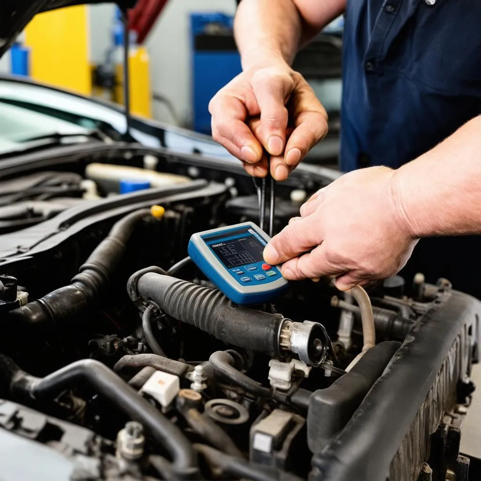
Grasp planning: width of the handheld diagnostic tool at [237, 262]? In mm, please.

68 mm

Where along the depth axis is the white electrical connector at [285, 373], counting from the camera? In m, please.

0.777 m

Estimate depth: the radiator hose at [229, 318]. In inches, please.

32.3 in

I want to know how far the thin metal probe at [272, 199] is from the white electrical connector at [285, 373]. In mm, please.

243 mm

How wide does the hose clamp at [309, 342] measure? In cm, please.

4.0 cm

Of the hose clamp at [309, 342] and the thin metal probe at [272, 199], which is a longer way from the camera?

The thin metal probe

